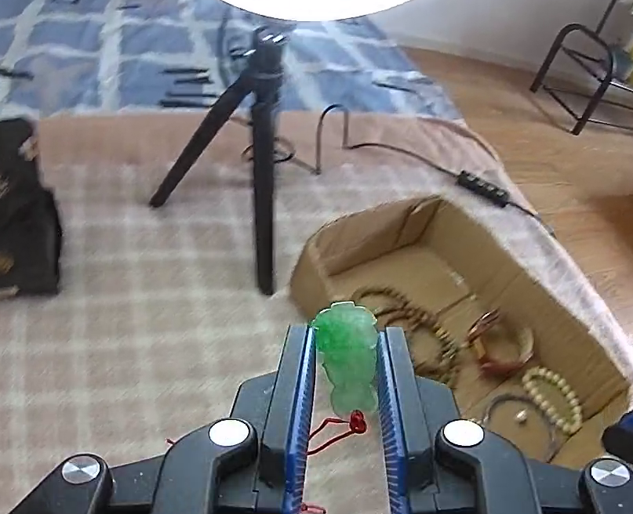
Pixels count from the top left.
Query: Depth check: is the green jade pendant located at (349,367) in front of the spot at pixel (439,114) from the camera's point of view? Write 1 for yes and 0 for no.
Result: 1
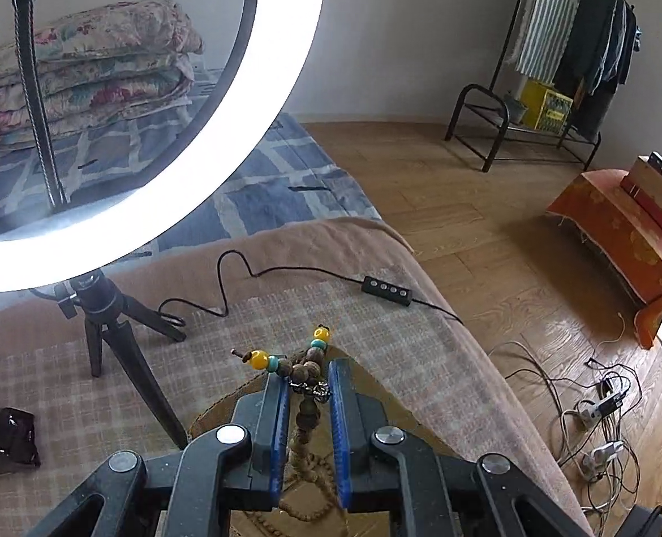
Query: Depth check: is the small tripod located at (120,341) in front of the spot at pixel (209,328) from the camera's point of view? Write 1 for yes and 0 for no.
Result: 1
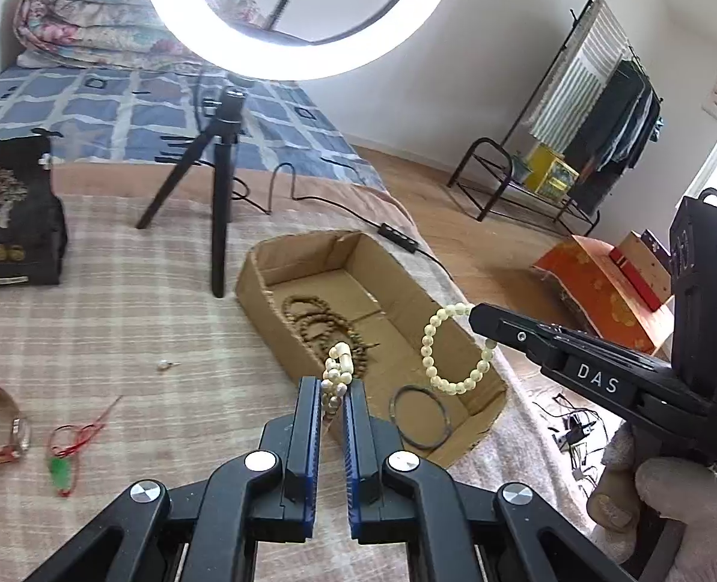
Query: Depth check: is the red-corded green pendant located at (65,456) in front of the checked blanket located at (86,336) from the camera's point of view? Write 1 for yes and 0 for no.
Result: 1
